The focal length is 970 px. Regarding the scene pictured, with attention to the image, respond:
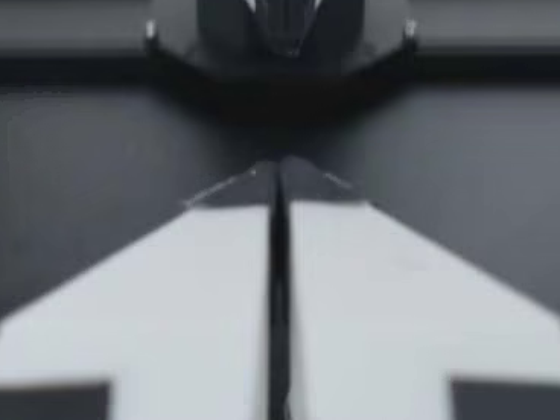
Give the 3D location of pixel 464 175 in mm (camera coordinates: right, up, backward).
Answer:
(108, 20, -567)

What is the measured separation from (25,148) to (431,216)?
25.2 centimetres

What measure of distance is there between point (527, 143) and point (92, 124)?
0.27 metres

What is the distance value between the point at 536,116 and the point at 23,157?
321mm

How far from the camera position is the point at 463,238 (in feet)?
1.71

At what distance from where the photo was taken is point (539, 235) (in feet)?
1.72

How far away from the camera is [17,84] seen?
65.5 cm

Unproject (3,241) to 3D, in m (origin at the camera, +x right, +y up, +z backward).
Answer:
(-0.150, -0.017, -0.525)

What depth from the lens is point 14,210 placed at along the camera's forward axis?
54.5 cm

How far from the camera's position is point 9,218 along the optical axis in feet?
1.77

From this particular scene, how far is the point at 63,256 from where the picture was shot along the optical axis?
1.685 ft

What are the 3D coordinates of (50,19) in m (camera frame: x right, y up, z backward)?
(-0.177, 0.148, -0.742)

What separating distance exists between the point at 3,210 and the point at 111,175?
6.5cm

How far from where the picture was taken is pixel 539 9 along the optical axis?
2.425 feet

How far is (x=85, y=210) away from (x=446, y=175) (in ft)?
0.68

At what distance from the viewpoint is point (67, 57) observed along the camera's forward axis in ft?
2.15

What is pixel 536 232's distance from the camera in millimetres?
526

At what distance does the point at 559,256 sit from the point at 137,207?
0.23 metres
